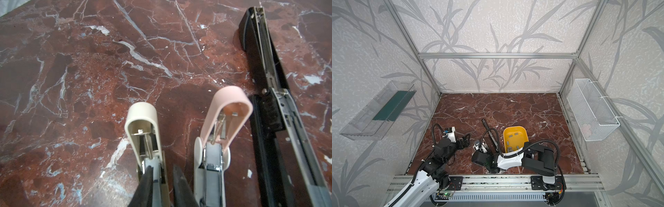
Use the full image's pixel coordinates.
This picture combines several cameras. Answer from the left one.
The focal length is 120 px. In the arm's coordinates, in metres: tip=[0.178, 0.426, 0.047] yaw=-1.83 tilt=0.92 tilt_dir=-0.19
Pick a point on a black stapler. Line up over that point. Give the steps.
Black stapler: pixel (263, 115)
Spot straight below the gripper: (162, 169)
Gap right in the picture ≈ 0.113 m
Gap up in the picture ≈ 0.050 m
Picture right, in the arm's axes = (cos(yaw), sin(yaw)) = (cos(-1.83), sin(-1.83)) = (-0.256, -0.967)
Picture up, in the arm's axes = (-sin(yaw), cos(yaw)) = (0.967, -0.256)
Move = gap right * picture right + gap up * picture up = 0.113 * (-0.256, -0.967) + 0.050 * (0.967, -0.256) = (0.019, -0.122) m
Goal = tip + move = (0.178, 0.426) + (0.019, -0.122) = (0.197, 0.304) m
Distance to move = sqrt(0.019^2 + (-0.122)^2) = 0.123 m
Lined up already (within 0.02 m)? 0.123 >= 0.02, so no
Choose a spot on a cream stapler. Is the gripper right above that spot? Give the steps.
Cream stapler: pixel (142, 110)
Spot straight below the gripper: (162, 169)
Gap right in the picture ≈ -0.009 m
Gap up in the picture ≈ 0.035 m
Picture right, in the arm's axes = (cos(yaw), sin(yaw)) = (cos(-1.83), sin(-1.83)) = (-0.256, -0.967)
Picture up, in the arm's axes = (-sin(yaw), cos(yaw)) = (0.967, -0.256)
Move = gap right * picture right + gap up * picture up = -0.009 * (-0.256, -0.967) + 0.035 * (0.967, -0.256) = (0.036, 0.000) m
Goal = tip + move = (0.178, 0.426) + (0.036, 0.000) = (0.214, 0.426) m
Distance to move = sqrt(0.036^2 + 0.000^2) = 0.036 m
Lined up (within 0.02 m)? 0.036 >= 0.02, so no
